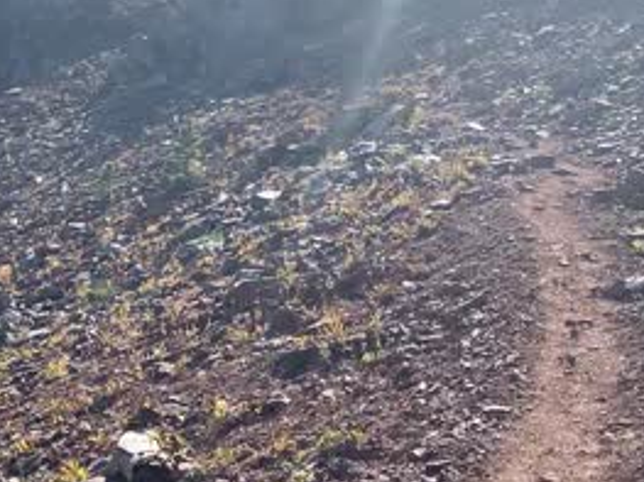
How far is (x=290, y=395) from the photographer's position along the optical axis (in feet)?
52.8

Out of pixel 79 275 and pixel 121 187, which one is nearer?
pixel 79 275

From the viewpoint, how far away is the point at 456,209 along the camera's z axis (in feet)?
77.0

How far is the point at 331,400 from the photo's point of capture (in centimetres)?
1544

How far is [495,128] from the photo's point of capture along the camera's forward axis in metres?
31.1

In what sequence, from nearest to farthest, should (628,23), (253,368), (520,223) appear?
(253,368)
(520,223)
(628,23)

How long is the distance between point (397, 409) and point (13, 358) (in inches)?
369

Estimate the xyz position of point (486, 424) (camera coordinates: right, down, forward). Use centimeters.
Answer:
(179, 200, 1354)

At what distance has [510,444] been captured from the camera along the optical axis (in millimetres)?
12948

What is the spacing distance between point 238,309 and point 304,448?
678 cm

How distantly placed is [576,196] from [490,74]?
552 inches

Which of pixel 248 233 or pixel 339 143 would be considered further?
pixel 339 143

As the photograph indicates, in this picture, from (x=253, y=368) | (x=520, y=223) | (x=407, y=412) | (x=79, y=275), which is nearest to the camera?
(x=407, y=412)

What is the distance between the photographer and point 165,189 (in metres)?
30.9

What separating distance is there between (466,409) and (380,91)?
23.7 m

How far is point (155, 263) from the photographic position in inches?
996

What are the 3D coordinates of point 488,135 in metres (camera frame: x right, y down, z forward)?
(4.05, -2.56, 30.22)

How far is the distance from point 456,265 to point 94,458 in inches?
277

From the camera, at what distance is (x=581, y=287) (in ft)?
59.7

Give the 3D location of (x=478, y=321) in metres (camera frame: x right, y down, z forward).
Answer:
(2.14, 1.10, 16.99)

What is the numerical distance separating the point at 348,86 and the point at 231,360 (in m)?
21.5

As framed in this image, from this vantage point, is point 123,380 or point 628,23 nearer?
point 123,380

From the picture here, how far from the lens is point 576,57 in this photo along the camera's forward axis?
36643 mm
